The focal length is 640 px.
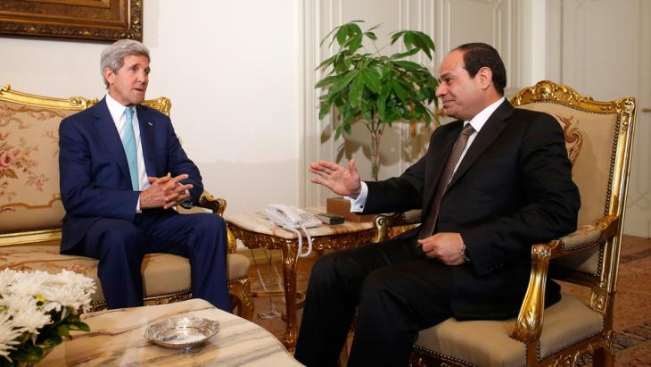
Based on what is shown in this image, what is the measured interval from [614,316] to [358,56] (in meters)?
2.06

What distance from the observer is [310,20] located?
4465 millimetres

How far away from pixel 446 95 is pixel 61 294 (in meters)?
1.54

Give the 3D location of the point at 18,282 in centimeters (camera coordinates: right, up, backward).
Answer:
(-61, -20, -126)

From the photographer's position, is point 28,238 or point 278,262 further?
point 278,262

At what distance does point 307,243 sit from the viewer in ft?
9.37

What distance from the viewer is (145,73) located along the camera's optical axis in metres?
2.97

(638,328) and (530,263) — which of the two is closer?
(530,263)

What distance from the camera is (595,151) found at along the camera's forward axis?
2273 mm

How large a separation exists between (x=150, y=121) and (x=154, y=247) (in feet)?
2.13

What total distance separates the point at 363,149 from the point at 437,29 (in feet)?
4.33

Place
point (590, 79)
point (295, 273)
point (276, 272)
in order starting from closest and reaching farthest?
1. point (295, 273)
2. point (276, 272)
3. point (590, 79)

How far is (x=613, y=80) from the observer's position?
5.61 m

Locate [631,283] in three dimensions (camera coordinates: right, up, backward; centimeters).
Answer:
(192, -63, -398)

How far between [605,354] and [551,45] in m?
4.60

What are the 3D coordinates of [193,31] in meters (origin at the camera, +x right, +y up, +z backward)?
(-0.83, 0.96, -4.01)

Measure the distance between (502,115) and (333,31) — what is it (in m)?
2.28

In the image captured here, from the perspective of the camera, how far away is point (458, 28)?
5543 mm

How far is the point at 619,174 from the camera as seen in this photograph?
2189mm

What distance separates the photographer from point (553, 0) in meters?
6.04

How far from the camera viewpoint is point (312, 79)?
4.50 meters

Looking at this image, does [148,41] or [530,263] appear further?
[148,41]

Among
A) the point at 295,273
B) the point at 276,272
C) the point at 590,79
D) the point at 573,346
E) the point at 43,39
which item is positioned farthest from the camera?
the point at 590,79
